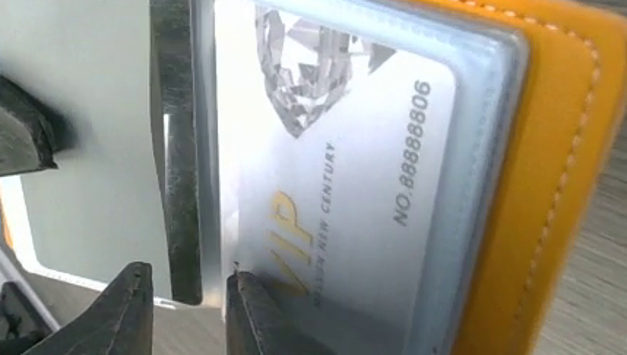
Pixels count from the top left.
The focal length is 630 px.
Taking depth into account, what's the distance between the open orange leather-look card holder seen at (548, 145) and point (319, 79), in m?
roughly 0.037 metres
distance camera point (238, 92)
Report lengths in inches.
roughly 4.9 inches
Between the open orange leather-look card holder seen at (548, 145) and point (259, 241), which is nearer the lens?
the open orange leather-look card holder seen at (548, 145)
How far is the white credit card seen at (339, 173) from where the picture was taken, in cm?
roughly 11.5 centimetres
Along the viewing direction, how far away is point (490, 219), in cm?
roughly 10.5 centimetres
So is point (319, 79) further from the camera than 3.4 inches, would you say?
yes
